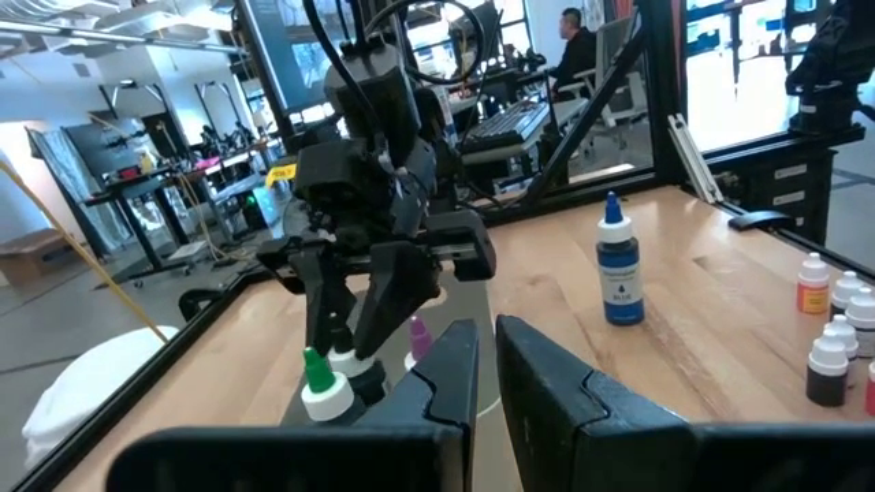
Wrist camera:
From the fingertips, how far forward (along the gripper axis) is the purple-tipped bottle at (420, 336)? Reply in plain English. Something like 15.3 centimetres.
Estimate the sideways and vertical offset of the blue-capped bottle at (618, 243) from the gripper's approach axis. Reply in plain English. It's 13.7 centimetres right and 6.5 centimetres down.
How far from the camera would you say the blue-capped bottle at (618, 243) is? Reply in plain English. About 36.9 centimetres from the camera.
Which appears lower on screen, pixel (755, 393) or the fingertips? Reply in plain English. In the picture, pixel (755, 393) appears lower than the fingertips.
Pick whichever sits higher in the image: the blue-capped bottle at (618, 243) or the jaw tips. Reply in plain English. In the image, the blue-capped bottle at (618, 243) appears higher than the jaw tips.
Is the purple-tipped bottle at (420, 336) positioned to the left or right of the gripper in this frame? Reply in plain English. Left, judging by the image.
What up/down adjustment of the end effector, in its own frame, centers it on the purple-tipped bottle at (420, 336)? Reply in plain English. Offset is 9.4 centimetres down.
